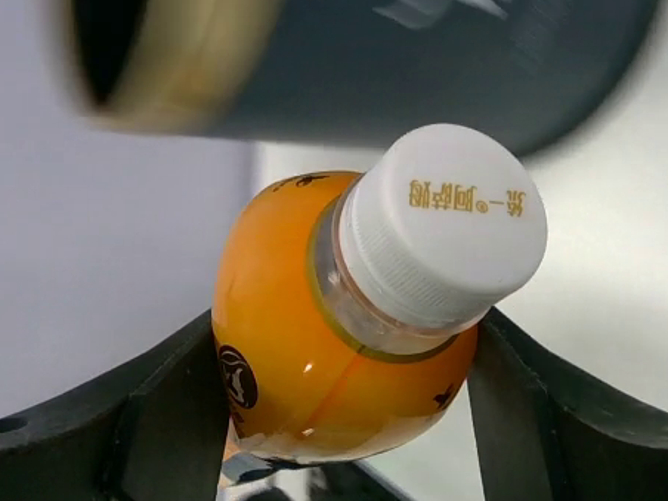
By my estimate, point (107, 392) is 93 millimetres from the camera.
From the lens, point (238, 312) is about 114 millimetres away.
Taking the orange bottle @ (290, 368) as the reference, point (27, 192) is farther away by 468 millimetres.
The real-world distance between point (27, 192) and the orange bottle @ (290, 368) is approximately 554 millimetres.
Given point (639, 39) and point (64, 438), the farther one from the lens is point (639, 39).
In this image, the depth of point (469, 121) is roughly 289 millimetres.
